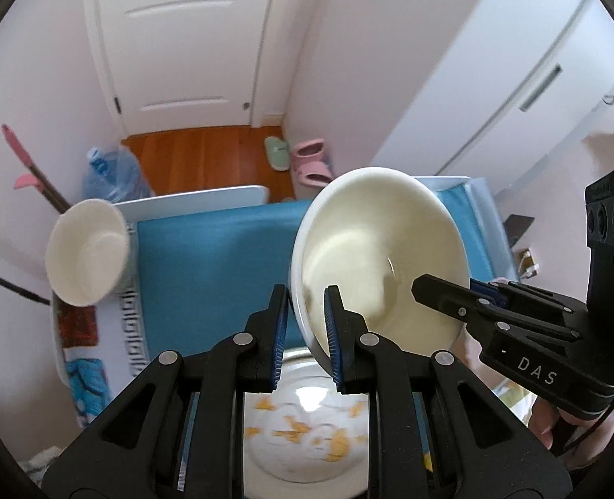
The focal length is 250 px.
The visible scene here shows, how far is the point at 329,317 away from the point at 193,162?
139.6 centimetres

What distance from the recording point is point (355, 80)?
1.964 feet

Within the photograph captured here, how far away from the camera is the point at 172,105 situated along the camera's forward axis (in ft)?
3.646

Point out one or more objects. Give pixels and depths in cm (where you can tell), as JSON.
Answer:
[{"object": "plate", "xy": [306, 438], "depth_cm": 20.5}, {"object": "blue water jug", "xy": [113, 174]}, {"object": "wooden floor", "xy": [202, 153], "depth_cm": 126.9}, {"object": "white bowl", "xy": [87, 250]}, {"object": "blue tablecloth", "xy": [210, 257], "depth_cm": 27.5}]

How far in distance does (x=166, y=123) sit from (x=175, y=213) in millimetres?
1393

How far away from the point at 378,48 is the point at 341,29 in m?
0.277

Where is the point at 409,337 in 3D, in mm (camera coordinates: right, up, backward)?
(67, -58, -146)

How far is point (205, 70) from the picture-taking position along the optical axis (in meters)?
0.963

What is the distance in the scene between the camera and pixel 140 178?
779 millimetres

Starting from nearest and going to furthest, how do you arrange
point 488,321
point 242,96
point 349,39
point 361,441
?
point 488,321, point 361,441, point 349,39, point 242,96

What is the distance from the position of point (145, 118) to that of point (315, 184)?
1.230 m

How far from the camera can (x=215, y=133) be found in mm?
1351

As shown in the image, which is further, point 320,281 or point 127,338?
point 127,338

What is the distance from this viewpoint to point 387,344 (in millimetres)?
77

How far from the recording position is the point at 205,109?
4.014ft

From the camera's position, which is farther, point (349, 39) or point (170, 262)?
point (349, 39)

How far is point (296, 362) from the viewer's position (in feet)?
0.722

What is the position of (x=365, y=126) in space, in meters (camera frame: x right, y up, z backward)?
(0.160, 0.333, -0.605)
